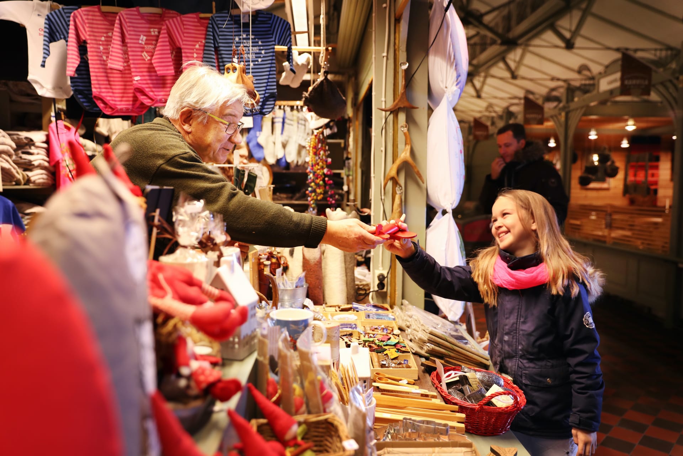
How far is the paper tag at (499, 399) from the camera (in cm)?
166.3
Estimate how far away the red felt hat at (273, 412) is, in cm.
90.9
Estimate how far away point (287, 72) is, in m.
3.516
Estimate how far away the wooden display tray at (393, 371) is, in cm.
183.9
